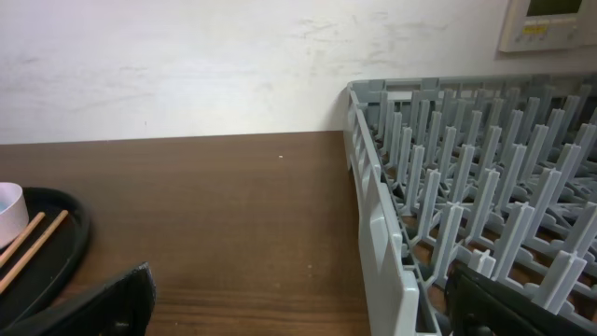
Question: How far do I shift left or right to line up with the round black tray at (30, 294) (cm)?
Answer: 26.4 cm left

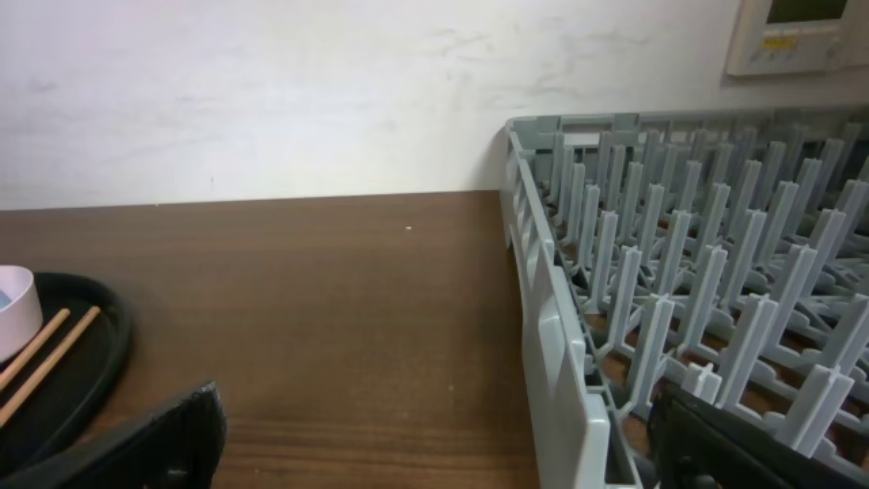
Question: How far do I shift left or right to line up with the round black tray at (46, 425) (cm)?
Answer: 26.3 cm left

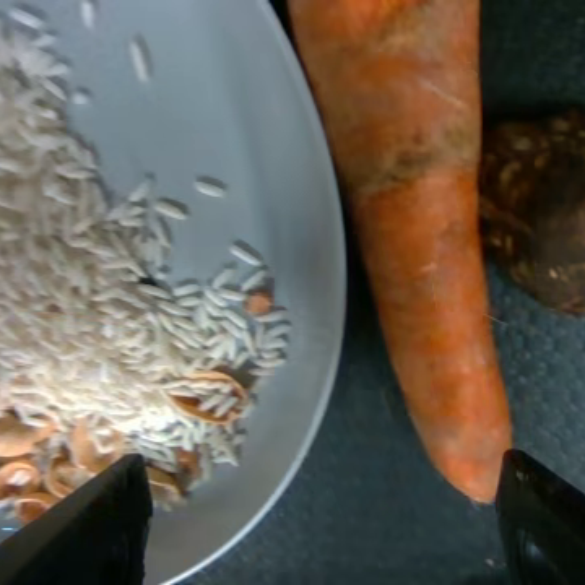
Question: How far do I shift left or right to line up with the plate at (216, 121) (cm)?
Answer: 2.3 cm left

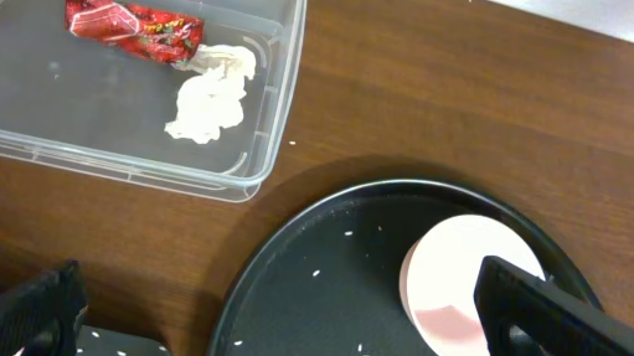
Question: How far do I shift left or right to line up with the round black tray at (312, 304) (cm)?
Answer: 2.4 cm right

